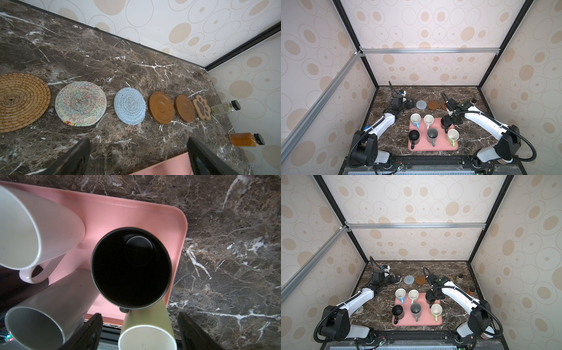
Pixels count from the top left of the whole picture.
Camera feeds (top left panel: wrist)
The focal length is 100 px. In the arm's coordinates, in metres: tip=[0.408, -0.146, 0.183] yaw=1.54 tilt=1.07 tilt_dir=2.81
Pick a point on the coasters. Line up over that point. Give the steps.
Coasters: at (129, 106)
Where the gripper would land: (101, 147)
Gap right in the picture ≈ 0.058 m
Gap up in the picture ≈ 0.099 m
Picture right, in the arm's axes = (cos(yaw), sin(yaw)) = (cos(1.54), sin(1.54)) = (0.031, 1.000)
Picture up, in the arm's axes = (-sin(yaw), cos(yaw)) = (-1.000, 0.031)
Move = gap right * picture right + gap up * picture up = 0.058 * (0.031, 1.000) + 0.099 * (-1.000, 0.031) = (-0.097, 0.061) m
Goal = tip + move = (0.408, -0.146) + (-0.097, 0.061) = (0.311, -0.085) m
Length of the move = sqrt((-0.097)^2 + 0.061^2) = 0.115 m
Already lined up (within 0.02 m)? 0.115 >= 0.02, so no
